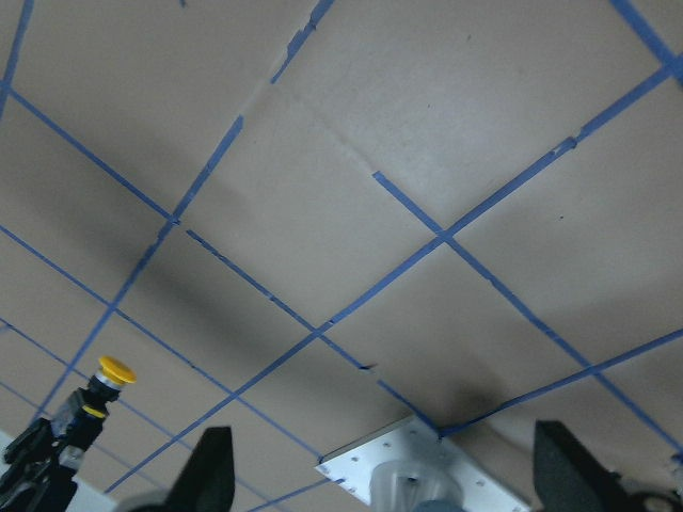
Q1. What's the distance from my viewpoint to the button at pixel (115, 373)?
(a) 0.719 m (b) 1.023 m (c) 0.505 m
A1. c

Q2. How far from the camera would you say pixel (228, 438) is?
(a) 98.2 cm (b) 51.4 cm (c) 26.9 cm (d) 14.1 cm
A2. d

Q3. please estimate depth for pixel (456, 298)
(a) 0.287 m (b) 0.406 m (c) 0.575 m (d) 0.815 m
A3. c

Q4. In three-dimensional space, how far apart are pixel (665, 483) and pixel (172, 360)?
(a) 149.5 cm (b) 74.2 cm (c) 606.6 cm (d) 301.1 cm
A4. b

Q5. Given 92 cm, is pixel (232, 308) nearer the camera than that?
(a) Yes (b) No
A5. a

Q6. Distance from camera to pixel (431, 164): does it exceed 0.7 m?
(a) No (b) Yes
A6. a

